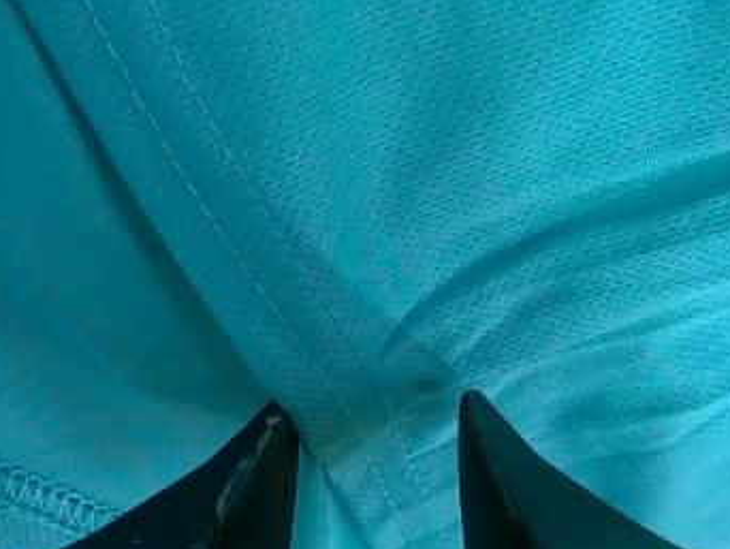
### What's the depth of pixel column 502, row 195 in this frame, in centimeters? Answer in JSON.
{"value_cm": 13.6}

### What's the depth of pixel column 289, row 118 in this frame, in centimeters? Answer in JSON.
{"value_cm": 12.2}

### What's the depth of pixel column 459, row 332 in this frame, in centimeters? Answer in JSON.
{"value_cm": 14.9}

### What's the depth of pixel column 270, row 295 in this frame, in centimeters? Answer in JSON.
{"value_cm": 13.6}

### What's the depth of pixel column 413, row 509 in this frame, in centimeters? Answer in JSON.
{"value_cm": 17.0}

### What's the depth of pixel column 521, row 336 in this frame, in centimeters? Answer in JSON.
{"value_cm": 15.1}

